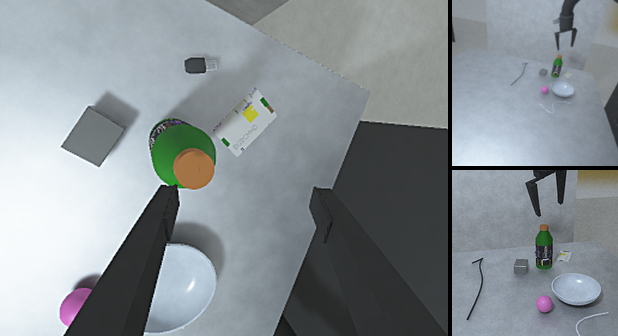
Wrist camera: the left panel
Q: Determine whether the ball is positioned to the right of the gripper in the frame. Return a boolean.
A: False
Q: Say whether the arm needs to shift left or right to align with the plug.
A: Left
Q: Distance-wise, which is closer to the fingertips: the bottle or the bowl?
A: The bottle
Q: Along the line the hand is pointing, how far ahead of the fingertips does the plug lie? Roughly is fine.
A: 207 millimetres
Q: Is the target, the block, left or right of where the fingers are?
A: Left
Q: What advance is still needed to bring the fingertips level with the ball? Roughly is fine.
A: 47 millimetres
